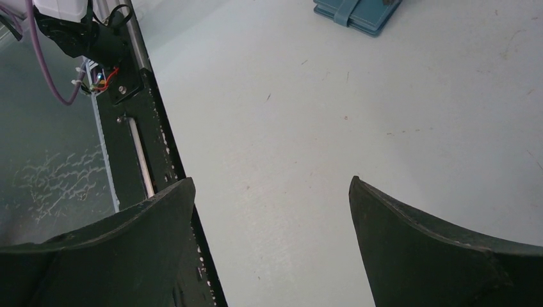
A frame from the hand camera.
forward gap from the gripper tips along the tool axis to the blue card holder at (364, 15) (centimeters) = 29
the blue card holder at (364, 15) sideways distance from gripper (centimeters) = right: 12
